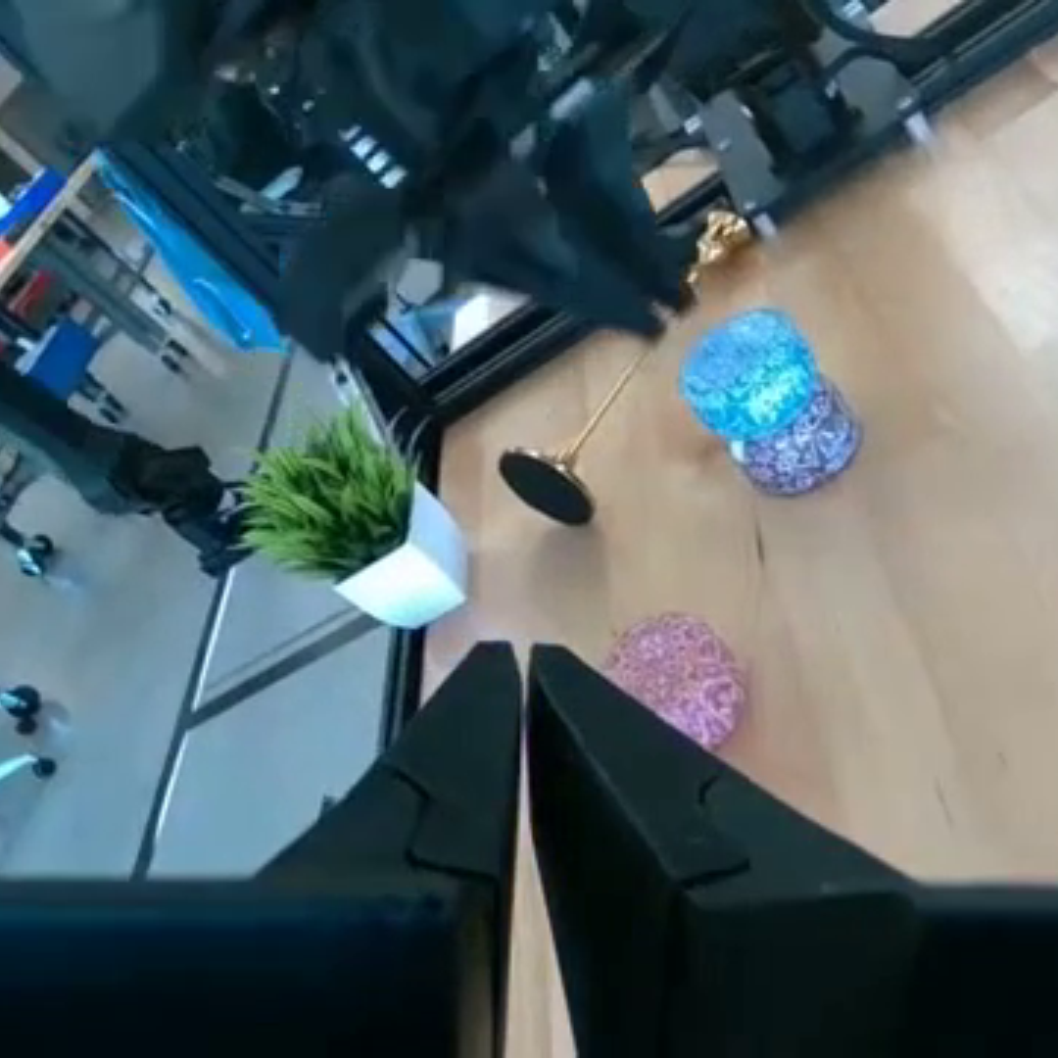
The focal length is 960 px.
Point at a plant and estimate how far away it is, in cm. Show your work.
Position in the image: (330, 486)
Edge pixels: (249, 543), (406, 464)
Span in pixels = √((406 − 249)² + (543 − 464)²) = 176 px
Actual span ≈ 11.3 cm
Depth = focal length × actual span / span in pixels = 960 × 11.3 / 176 = 61.6 cm
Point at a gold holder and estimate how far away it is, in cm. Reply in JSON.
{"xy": [539, 471], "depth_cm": 56.7}
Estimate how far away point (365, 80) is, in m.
0.310
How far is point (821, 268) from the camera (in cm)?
59.0
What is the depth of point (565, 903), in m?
0.089
